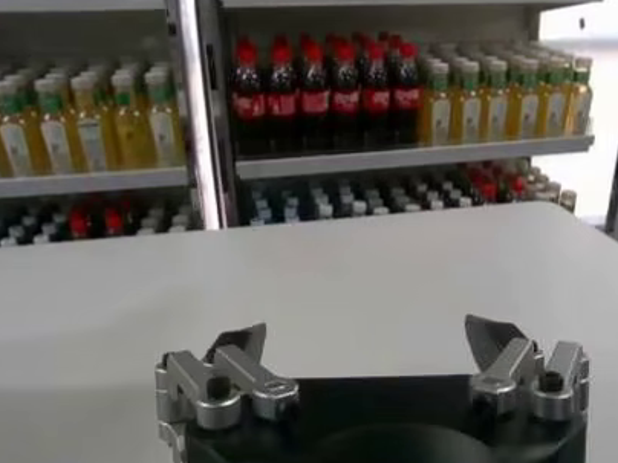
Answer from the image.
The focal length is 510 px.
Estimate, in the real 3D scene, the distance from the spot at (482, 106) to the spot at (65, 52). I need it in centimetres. 104.2 centimetres
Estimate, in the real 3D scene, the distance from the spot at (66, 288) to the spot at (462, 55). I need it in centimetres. 108.8 centimetres
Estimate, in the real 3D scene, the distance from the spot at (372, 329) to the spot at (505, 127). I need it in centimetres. 91.9 centimetres
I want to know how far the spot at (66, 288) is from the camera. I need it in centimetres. 52.3 centimetres
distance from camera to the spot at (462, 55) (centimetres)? 125.3 centimetres
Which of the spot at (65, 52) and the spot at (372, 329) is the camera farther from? the spot at (65, 52)
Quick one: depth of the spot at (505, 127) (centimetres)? 117.8 centimetres
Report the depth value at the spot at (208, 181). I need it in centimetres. 101.9 centimetres
